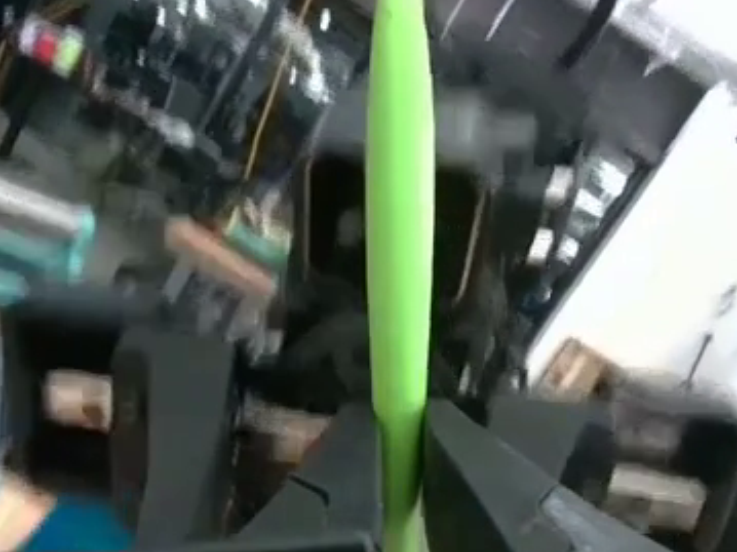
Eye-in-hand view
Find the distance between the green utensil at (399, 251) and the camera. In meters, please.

0.092

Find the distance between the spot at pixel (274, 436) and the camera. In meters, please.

0.167

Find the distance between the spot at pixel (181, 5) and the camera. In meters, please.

4.454

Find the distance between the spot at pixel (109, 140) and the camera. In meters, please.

4.473

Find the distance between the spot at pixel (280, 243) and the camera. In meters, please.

2.213

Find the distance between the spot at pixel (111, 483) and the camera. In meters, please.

0.171

